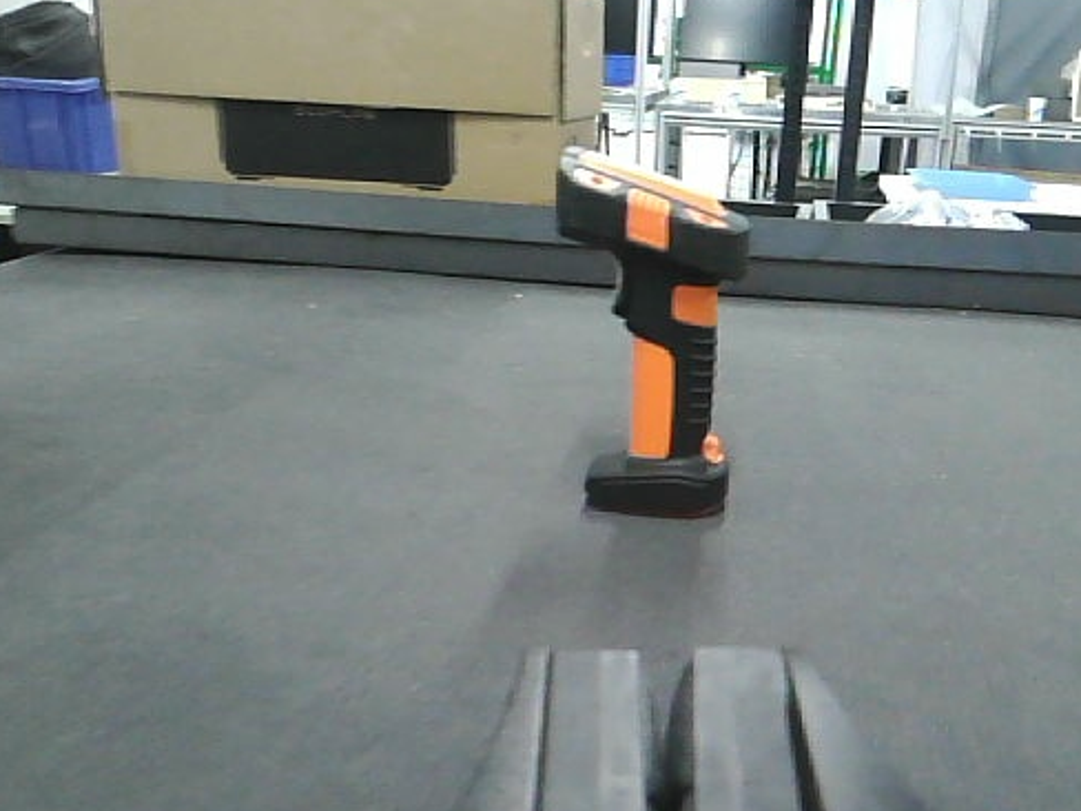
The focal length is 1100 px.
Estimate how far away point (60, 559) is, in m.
0.51
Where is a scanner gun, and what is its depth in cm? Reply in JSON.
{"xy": [659, 337], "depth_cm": 56.6}
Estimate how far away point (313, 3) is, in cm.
109.6
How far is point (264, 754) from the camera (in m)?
0.38
